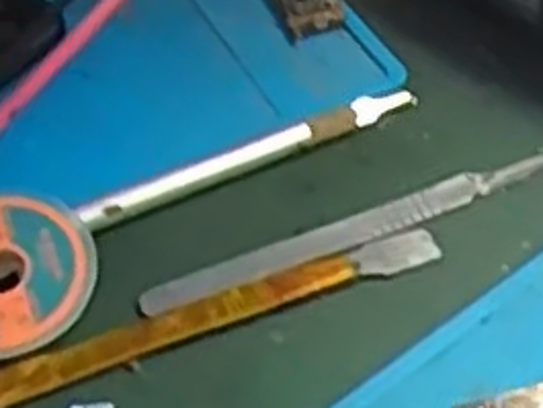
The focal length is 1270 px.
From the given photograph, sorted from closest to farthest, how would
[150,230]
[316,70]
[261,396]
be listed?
[261,396] < [150,230] < [316,70]

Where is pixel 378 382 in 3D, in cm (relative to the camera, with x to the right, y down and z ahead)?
(2.5, 4.2, 30.0)

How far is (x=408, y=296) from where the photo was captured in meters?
0.319

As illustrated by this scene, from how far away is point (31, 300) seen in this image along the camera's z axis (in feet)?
1.043

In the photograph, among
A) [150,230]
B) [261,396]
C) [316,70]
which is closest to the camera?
[261,396]

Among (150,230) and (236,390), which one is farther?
(150,230)

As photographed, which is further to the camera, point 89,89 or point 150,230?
point 89,89

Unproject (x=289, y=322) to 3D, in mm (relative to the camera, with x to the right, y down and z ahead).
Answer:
(5, 29, 319)

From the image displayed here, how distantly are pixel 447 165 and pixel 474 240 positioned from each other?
0.033 m

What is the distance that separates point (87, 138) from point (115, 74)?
0.075 feet

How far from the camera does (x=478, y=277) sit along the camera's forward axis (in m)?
0.322

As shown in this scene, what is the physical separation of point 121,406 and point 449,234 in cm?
9.5

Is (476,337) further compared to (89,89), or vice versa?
(89,89)

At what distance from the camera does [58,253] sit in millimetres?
323

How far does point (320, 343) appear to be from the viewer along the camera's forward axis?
1.024 ft

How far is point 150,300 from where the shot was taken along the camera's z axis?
0.328 m

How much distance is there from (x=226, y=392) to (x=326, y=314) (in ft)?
0.102

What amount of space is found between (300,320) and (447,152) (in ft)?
0.244

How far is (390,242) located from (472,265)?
2.2 centimetres

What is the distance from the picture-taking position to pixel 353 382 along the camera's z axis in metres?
0.301

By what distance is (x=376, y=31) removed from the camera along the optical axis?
391mm

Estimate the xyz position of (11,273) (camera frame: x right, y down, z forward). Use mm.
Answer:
(-65, 17, 327)

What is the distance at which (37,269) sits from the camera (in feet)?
1.052
